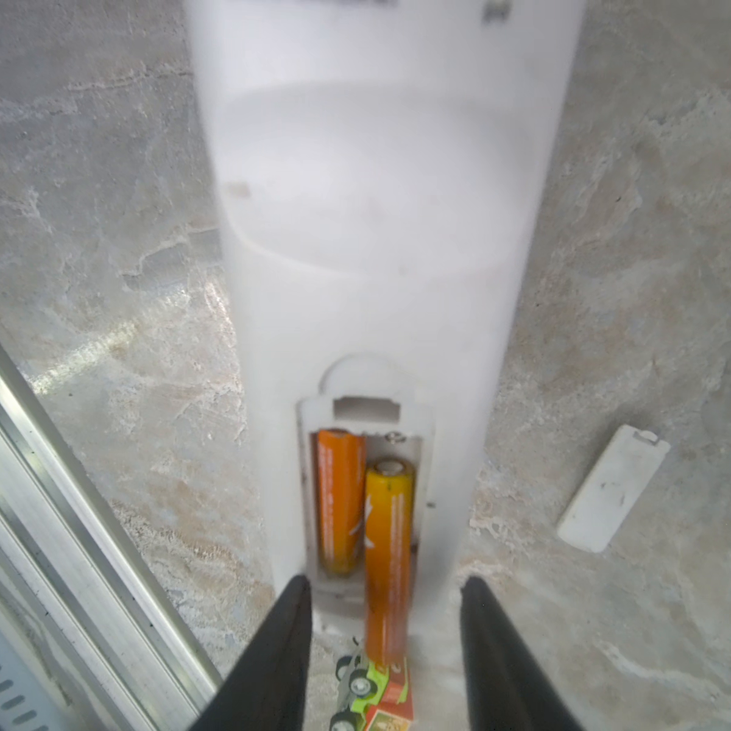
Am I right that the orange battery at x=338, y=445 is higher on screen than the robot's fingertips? yes
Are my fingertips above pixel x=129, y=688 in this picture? yes
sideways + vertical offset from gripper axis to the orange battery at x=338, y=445 left 0.008 m, up 0.040 m
